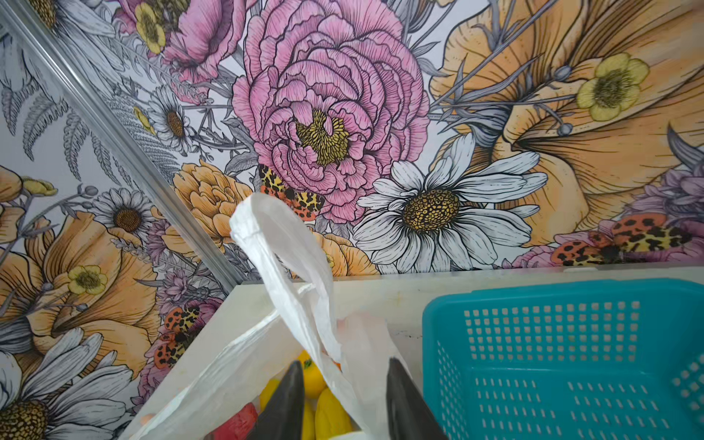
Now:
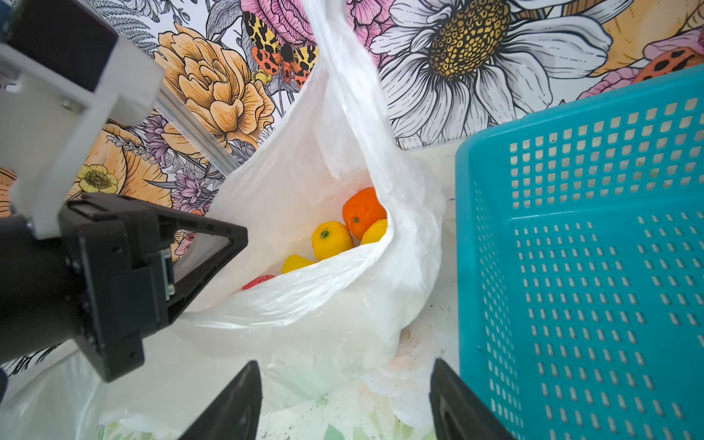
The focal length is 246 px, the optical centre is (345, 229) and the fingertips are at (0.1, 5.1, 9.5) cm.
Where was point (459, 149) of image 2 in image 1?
[426, 308]
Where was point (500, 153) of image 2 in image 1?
[457, 316]
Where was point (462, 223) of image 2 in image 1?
[427, 374]
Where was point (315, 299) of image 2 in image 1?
out of view
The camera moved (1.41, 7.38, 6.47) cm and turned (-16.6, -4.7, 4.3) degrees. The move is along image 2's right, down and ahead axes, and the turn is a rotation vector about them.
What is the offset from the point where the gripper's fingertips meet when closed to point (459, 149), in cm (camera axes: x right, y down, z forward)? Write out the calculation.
In image 1: (426, 308)
Lens distortion: small, but non-square pixels can throw off triangulation
Estimated depth ≈ 26.6 cm
Right of the camera ≈ 12.4 cm
Down from the camera ≈ -8.1 cm
From the fingertips = (right, down, depth) − fingertips = (12.4, -8.1, 26.6) − (0.1, 5.1, 9.5) = (12.3, -13.2, 17.1) cm
Is that point where the fingertips would close? no
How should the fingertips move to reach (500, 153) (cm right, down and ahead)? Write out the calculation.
In image 1: (457, 316)
Lens distortion: small, but non-square pixels can throw off triangulation
Estimated depth ≈ 25.7 cm
Right of the camera ≈ 16.2 cm
Down from the camera ≈ -7.5 cm
From the fingertips = (right, down, depth) − fingertips = (16.2, -7.5, 25.7) − (0.1, 5.1, 9.5) = (16.1, -12.6, 16.2) cm
Is that point where the fingertips would close? no
